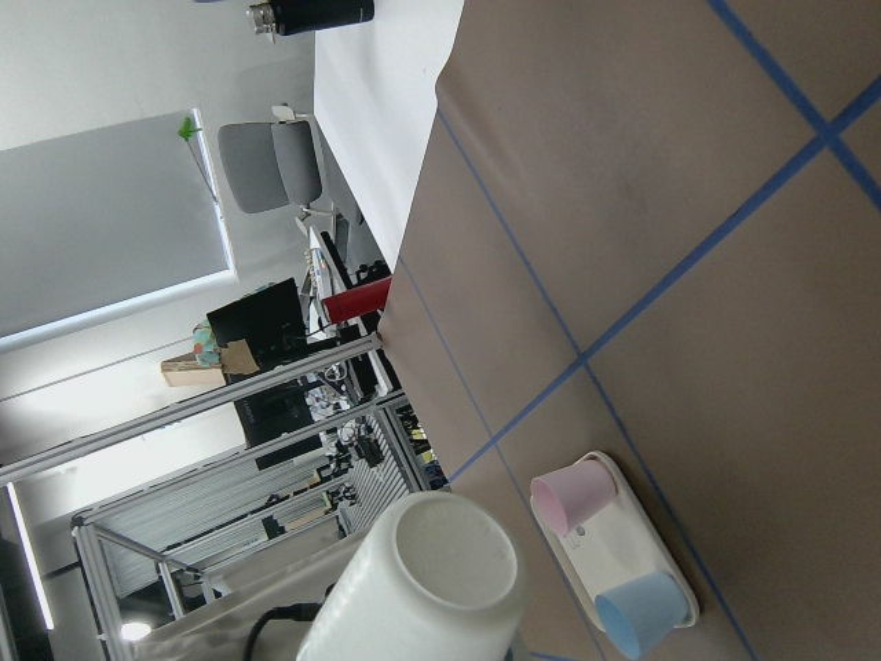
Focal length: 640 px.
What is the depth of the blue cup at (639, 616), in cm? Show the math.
Physical size ≈ 10.3 cm
Edge pixels: (606, 632), (683, 596)
Size in the image = √((683 − 606)² + (632 − 596)²) = 85 px
Distance from the camera = focal length × physical size ÷ size in the image = 640 × 10.3 ÷ 85 = 77.6 cm
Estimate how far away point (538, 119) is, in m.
0.671
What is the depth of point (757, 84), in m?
0.432
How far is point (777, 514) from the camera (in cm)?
55.5
